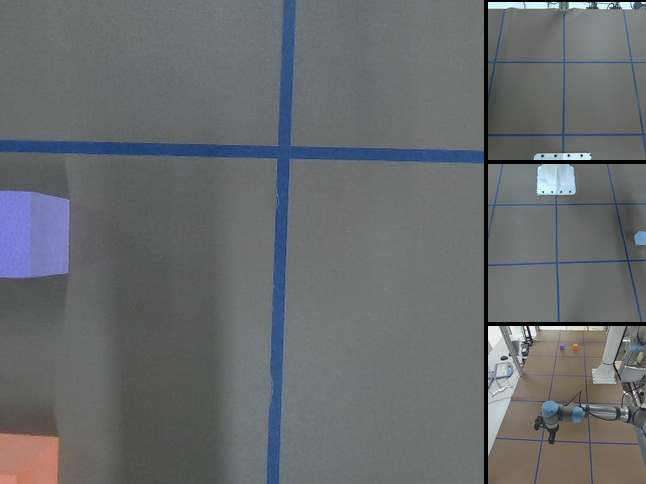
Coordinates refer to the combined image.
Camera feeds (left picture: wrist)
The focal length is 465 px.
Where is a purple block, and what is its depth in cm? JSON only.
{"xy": [5, 234], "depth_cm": 32.4}
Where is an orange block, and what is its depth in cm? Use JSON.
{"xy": [3, 460], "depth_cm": 34.4}
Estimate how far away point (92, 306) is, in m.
0.384
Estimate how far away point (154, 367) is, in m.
0.383
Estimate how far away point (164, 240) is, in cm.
38.2
